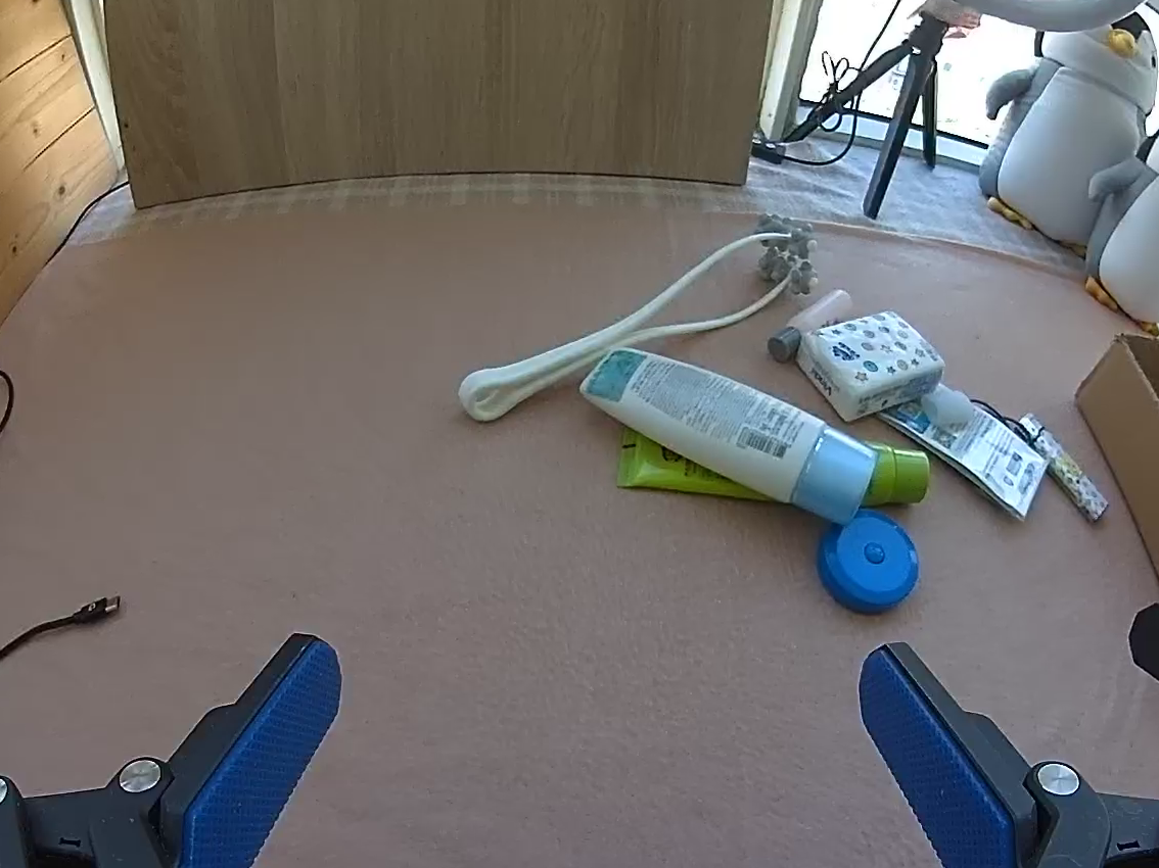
Question: Does the white tube at (753, 438) stretch wider than 6 centimeters? Reply YES or NO.
Answer: NO.

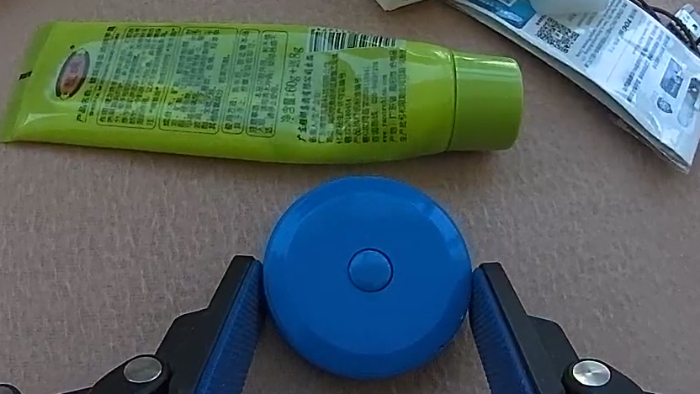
Question: Does the blue disc stretch wider than 10 centimeters? Reply YES or NO.
Answer: NO.

